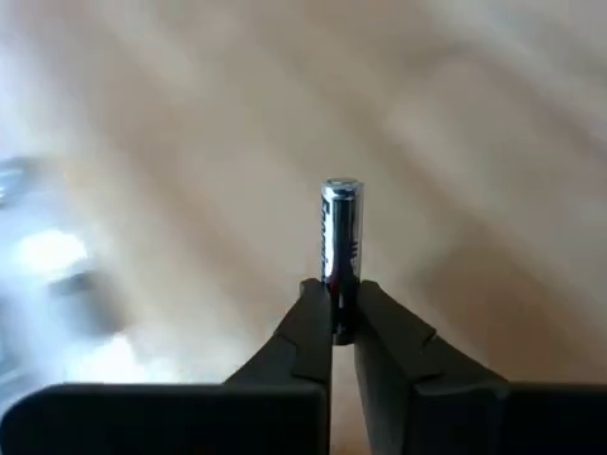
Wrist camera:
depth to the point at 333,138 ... 0.164 m
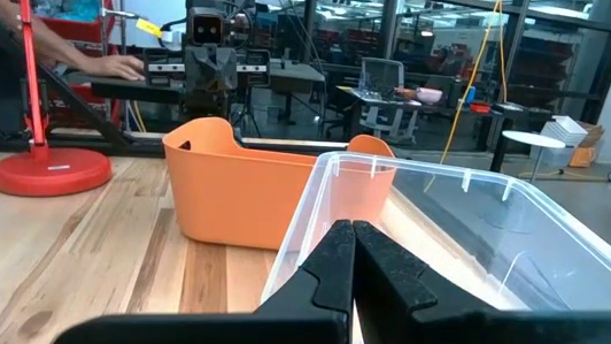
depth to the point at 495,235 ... 0.331 m
